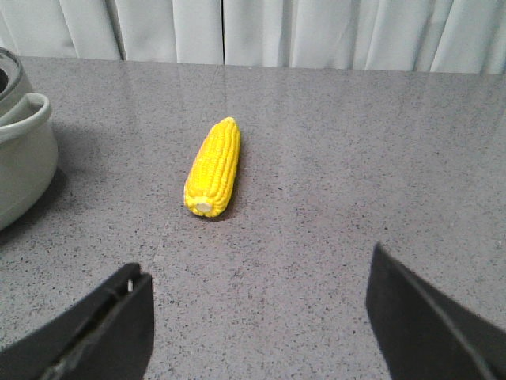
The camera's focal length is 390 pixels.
Still short of the pot at column 28, row 150 after the jaws advance 10 centimetres straight ahead?
Yes
Looking at the image, how far left or right of the fingertips is the yellow corn at column 209, row 181?
Left 4.8 centimetres
Along the gripper's pointing direction, how far is the fingertip plane from the yellow corn at column 209, row 181?
Around 28.0 centimetres
hmm, the pot at column 28, row 150... left of my hand or right?
Left
